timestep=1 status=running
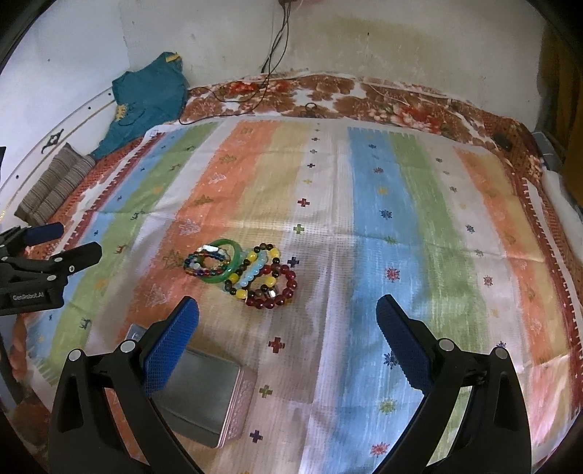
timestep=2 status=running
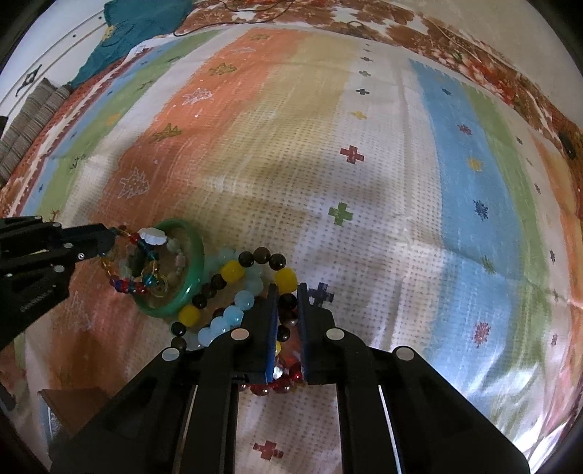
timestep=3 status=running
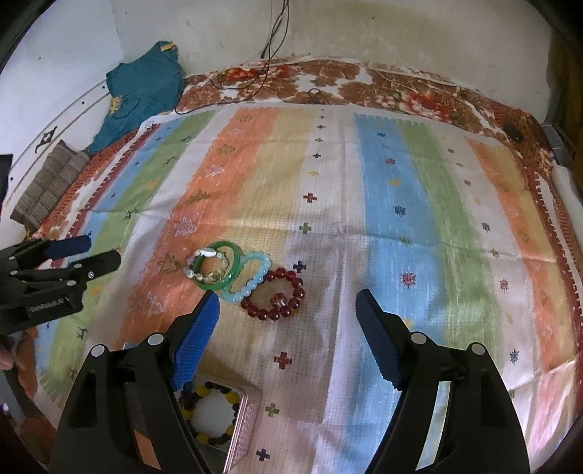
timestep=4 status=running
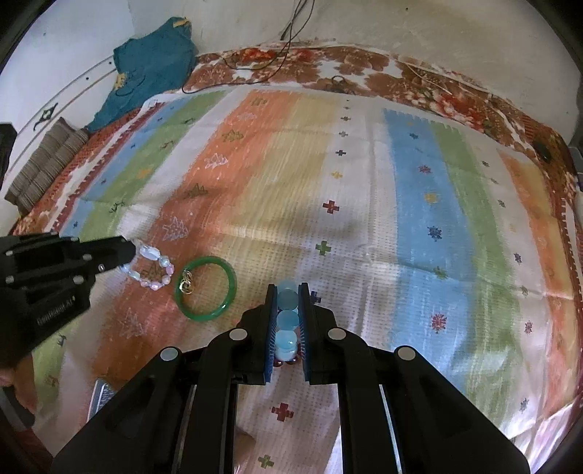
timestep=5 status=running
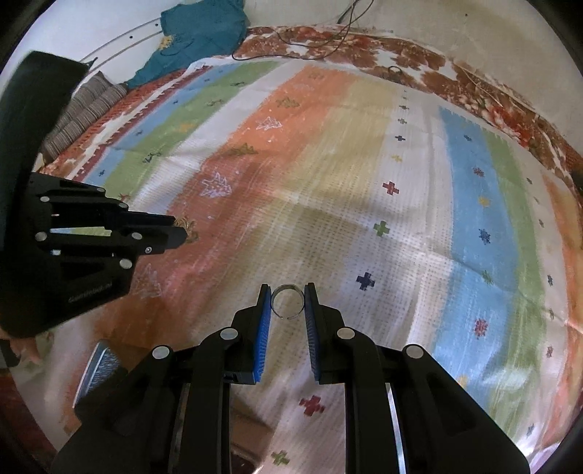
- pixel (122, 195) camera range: 25.7 cm.
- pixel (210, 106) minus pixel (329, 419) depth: 21.5 cm.
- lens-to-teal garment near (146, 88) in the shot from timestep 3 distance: 61.8 cm.
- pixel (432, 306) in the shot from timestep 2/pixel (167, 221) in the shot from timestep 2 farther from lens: Pixel (167, 221) in the shot from timestep 2.
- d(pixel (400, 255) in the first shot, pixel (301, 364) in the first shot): 20.6 cm.
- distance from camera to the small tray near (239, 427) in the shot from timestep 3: 12.9 cm.
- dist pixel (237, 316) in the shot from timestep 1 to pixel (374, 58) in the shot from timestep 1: 95.2 cm.
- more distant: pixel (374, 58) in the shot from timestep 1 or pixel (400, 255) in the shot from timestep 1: Pixel (374, 58) in the shot from timestep 1.
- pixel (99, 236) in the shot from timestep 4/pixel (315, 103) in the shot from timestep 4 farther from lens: Pixel (315, 103) in the shot from timestep 4.
